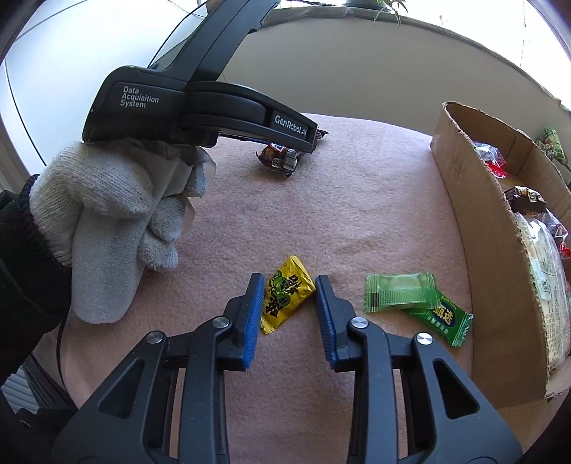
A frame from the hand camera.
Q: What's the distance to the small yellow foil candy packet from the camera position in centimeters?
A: 11.6
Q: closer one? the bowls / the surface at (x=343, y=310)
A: Not in this picture.
